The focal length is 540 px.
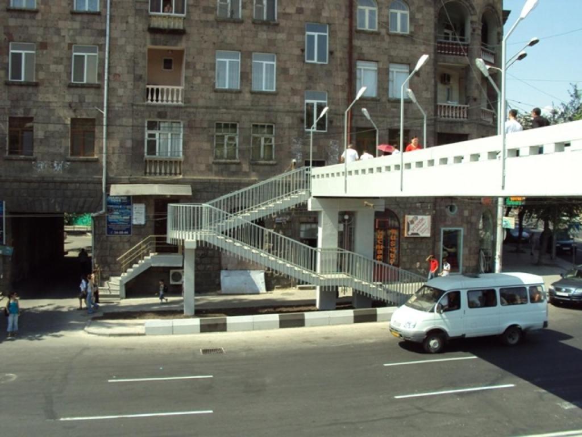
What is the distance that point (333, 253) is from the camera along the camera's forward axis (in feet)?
64.4

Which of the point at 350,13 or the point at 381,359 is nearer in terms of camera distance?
the point at 381,359

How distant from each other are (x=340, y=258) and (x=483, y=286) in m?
6.25

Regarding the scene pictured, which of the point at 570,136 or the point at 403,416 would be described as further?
the point at 403,416

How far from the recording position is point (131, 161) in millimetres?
24031

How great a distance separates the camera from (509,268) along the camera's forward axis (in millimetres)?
31172

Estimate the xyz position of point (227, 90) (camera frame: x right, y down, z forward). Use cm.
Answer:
(-295, -591, 2478)

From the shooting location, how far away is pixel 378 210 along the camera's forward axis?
20.5 metres

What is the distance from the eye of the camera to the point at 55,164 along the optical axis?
2359cm

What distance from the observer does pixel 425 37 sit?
27156mm

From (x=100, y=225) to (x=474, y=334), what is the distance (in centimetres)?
1645

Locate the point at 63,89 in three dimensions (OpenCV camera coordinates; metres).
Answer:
(-10.02, -5.69, 23.64)

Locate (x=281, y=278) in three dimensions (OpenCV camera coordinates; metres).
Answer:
(-0.44, 2.82, 25.28)

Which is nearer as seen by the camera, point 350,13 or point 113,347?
point 113,347

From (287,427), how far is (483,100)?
24388 millimetres

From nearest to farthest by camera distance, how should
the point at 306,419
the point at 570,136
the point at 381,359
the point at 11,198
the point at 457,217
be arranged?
the point at 570,136 → the point at 306,419 → the point at 381,359 → the point at 11,198 → the point at 457,217

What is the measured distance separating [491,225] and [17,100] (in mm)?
24545

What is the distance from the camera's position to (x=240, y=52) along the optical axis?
2500 cm

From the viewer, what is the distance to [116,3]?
2391cm

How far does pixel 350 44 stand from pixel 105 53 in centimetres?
1139

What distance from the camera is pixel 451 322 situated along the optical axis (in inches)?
563

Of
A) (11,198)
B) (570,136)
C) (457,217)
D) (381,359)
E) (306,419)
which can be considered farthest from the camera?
(457,217)

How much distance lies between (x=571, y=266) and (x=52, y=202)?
2995 centimetres
